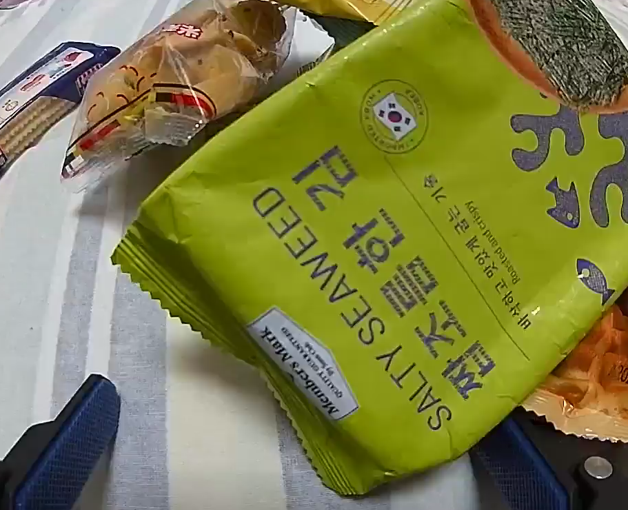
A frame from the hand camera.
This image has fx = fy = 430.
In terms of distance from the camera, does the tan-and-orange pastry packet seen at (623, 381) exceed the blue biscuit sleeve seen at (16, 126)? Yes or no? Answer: no
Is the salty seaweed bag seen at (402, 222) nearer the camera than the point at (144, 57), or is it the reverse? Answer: salty seaweed bag seen at (402, 222)
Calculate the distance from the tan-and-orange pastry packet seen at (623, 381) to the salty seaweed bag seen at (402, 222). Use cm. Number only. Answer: 7.4
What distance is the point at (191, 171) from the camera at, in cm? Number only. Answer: 7.5
